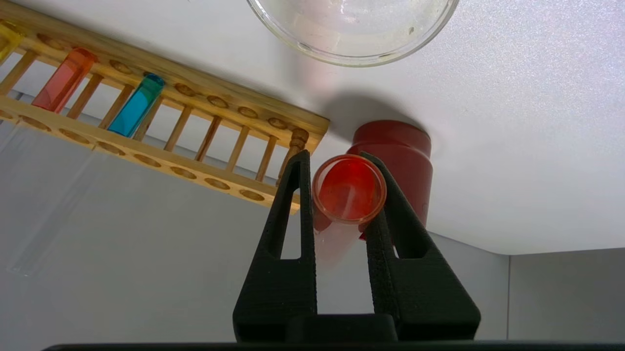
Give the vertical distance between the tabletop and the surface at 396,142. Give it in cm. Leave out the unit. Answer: 2.2
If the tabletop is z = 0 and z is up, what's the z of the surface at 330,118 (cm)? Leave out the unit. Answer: 0.0
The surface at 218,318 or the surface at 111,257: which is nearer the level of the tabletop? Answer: surface at 111,257
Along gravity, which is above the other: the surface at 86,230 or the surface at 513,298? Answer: surface at 86,230
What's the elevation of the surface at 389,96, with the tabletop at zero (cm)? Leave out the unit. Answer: 0.0
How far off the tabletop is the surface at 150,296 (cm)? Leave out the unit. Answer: 20.0
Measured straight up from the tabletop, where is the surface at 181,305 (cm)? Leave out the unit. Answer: 20.2
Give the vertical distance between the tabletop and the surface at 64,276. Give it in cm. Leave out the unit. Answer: 20.4
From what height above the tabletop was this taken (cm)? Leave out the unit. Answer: 15.1
